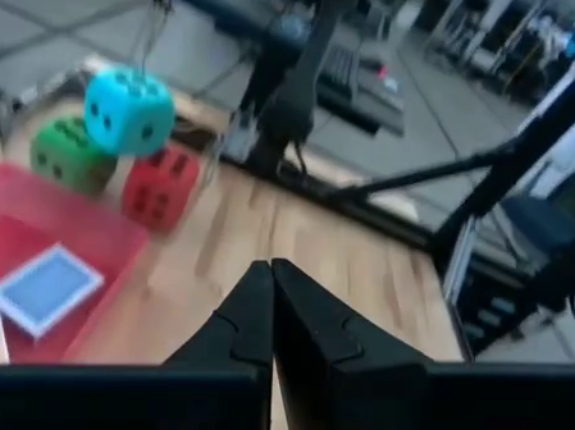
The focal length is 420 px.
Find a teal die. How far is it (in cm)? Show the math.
Pixel: (128, 110)
Opposite edges: (83, 108), (174, 115)
Span in pixels = √((174 − 83)² + (115 − 108)²) = 91 px
Real span ≈ 10.7 cm
Distance from the camera = focal length × real span / span in pixels = 420 × 10.7 / 91 = 49.4 cm
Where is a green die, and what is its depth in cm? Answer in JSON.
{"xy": [73, 152], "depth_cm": 48.5}
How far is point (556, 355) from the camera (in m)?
2.261
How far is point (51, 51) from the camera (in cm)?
279.1
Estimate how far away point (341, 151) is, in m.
2.997
